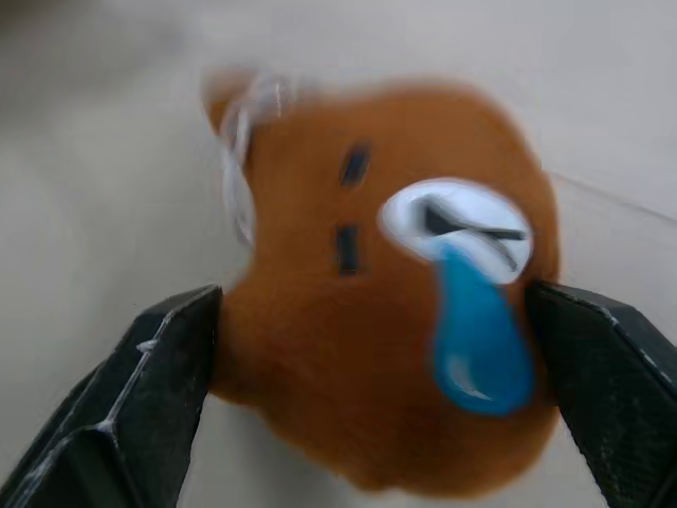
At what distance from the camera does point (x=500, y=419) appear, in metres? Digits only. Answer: 0.080
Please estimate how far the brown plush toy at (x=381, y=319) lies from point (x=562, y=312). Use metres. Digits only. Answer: 0.037
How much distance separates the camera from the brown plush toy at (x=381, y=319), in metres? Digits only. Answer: 0.082
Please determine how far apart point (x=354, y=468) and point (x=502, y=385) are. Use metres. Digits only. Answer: 0.033
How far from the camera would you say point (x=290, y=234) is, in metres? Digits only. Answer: 0.094
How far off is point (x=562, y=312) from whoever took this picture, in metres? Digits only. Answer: 0.083
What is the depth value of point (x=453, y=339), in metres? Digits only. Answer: 0.082
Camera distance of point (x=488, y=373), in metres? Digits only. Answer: 0.081
